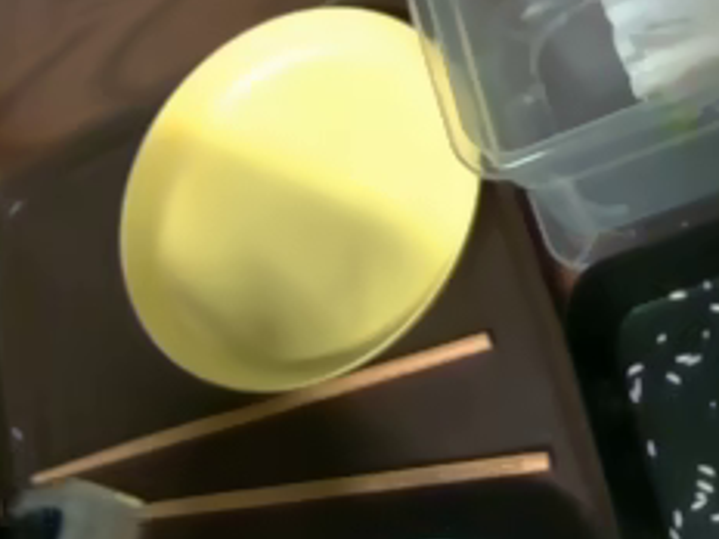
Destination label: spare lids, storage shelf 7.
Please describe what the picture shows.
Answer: A round yellow plate and two slender wooden sticks rest on a dark tray, beside a clear plastic container and a black item with white specks.
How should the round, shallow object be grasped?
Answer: Gently, by its rim
What's the 3D distance the yellow plate near <302, 199> to the spot at pixel <116, 429>? A rough figure will do.
Answer: approx. 142 mm
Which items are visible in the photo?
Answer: Yellow plate, two wooden sticks, clear plastic container, dark tray, black item with white specks
Along the viewing direction, how far away is the yellow plate near <302, 199>? A rough figure will do.
Answer: approx. 494 mm
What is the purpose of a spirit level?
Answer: A spirit level is used to check whether a surface is horizontal or vertical.
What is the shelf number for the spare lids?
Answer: The spare lids belong on shelf 7.
